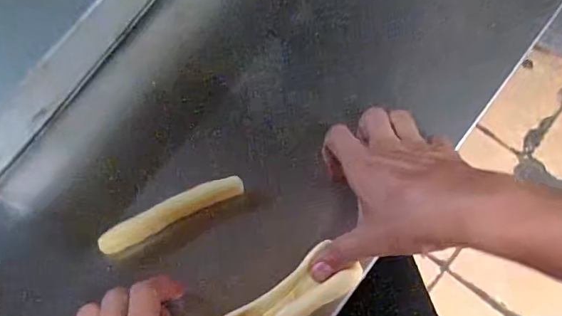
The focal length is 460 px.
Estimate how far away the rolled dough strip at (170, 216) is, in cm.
35.1
